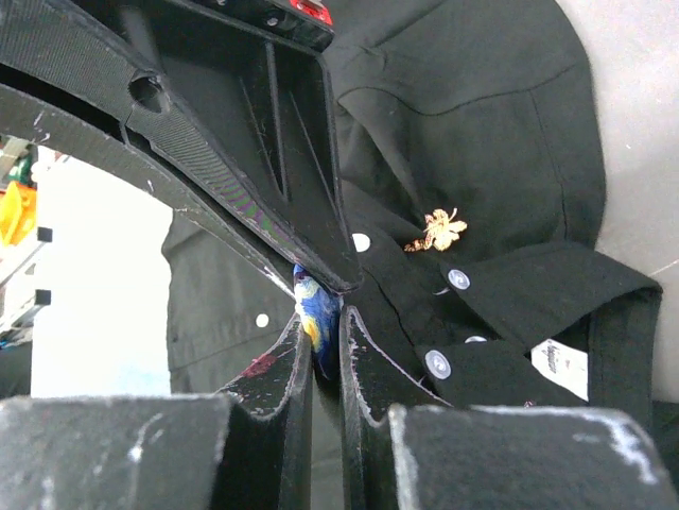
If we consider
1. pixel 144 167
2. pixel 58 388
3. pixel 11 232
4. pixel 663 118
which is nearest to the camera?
pixel 144 167

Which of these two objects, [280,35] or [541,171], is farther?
[541,171]

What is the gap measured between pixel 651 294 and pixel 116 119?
0.808 ft

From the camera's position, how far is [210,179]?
0.367 ft

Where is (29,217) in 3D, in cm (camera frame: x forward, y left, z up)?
(228.2, 172.4, 22.9)

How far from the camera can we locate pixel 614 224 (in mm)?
236

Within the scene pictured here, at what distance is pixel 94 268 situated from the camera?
61.8cm

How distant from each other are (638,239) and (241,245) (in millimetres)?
220

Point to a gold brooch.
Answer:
(439, 228)

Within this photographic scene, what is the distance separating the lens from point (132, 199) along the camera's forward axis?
582 millimetres

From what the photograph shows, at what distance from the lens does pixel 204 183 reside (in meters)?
0.11

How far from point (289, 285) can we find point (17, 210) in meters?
2.83

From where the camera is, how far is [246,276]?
414mm

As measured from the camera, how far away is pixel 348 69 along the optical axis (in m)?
0.36

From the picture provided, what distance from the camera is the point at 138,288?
21.04 inches

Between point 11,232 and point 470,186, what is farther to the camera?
point 11,232

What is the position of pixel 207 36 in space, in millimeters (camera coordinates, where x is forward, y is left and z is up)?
(111, 36, 60)

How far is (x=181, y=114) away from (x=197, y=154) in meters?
0.01
